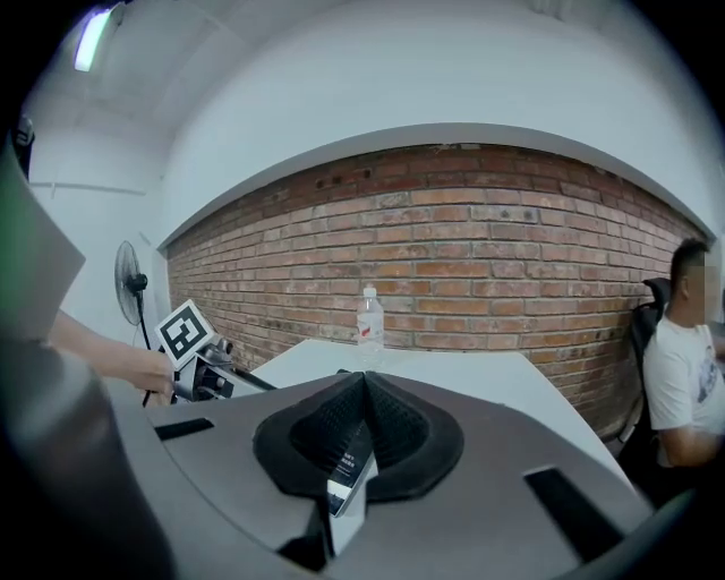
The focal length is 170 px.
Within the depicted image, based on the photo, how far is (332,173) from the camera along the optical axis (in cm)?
59.3

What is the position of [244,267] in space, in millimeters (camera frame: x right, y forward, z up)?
(-638, 805, 113)

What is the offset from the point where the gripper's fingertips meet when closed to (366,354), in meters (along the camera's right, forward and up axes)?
(0.015, 0.338, -0.123)

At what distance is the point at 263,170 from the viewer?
21.09 inches

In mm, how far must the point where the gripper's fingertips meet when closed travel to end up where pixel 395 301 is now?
474

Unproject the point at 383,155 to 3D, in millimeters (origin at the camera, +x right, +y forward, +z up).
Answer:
(72, 525, 481)

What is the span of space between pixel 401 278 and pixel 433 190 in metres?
0.308

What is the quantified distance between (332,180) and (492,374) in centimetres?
83.6

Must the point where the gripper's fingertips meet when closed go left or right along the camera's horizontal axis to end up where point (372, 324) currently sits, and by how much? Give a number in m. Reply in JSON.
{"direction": "right", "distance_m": 0.029}

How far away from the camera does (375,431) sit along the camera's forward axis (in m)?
0.087

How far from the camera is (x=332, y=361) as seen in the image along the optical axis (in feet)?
1.687

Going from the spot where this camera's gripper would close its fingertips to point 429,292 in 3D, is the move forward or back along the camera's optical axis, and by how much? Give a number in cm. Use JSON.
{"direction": "forward", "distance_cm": 42.1}

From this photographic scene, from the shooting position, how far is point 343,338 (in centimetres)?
64.3

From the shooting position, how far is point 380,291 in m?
0.580

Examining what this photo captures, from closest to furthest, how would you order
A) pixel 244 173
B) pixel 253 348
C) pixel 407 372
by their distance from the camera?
pixel 407 372, pixel 244 173, pixel 253 348

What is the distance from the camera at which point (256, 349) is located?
2.742 feet

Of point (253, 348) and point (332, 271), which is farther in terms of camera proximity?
point (253, 348)

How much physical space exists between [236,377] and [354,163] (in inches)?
28.07

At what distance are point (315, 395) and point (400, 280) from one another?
50.7cm

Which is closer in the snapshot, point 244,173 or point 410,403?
point 410,403

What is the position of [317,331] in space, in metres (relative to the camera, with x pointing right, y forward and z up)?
(-0.188, 0.679, -0.175)

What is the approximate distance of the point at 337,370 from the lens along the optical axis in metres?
0.462

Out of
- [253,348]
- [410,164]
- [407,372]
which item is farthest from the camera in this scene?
[253,348]

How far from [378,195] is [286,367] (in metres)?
0.639

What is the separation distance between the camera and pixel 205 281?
3.233 ft

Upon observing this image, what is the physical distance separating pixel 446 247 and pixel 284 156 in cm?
64.5

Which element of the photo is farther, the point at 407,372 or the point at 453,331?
the point at 453,331
